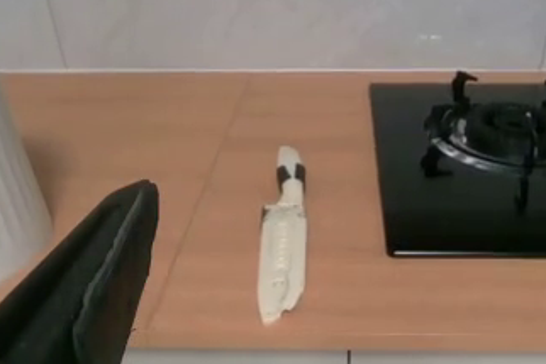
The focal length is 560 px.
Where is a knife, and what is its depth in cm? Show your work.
Position in the image: (282, 236)
Edges: (259, 234), (306, 236)
Size in the image = √((306 - 259)² + (236 - 234)²) = 47 px
Real size ≈ 3.9 cm
Distance = focal length · real size / size in the image = 560 · 3.9 / 47 = 46.5 cm
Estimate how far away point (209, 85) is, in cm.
74.1
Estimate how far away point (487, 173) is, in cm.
55.8
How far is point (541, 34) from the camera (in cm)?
88.5
